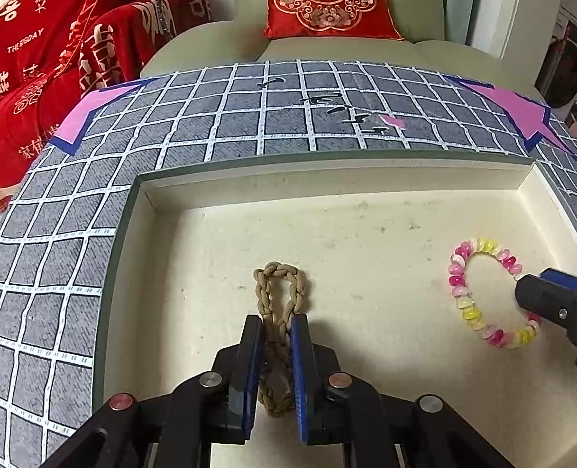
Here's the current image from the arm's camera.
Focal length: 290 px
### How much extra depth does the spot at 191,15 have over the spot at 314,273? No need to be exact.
820 millimeters

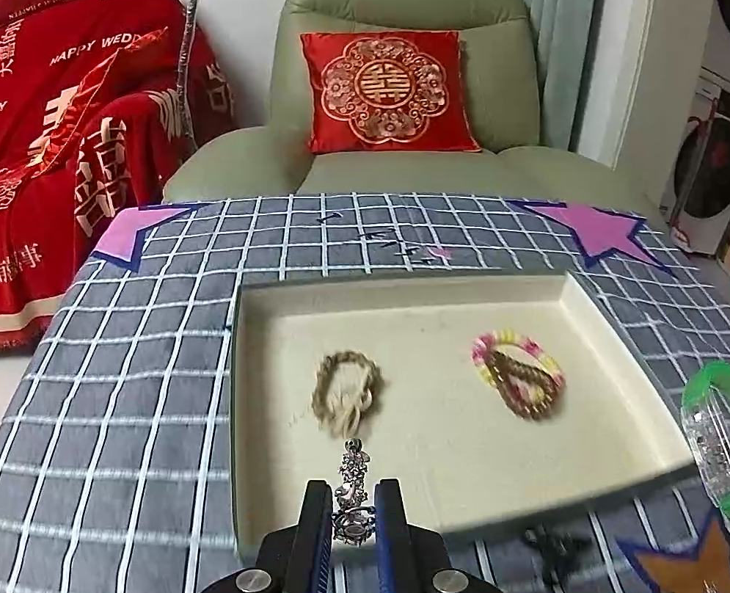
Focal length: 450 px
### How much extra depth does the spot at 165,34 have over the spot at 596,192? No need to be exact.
214 millimeters

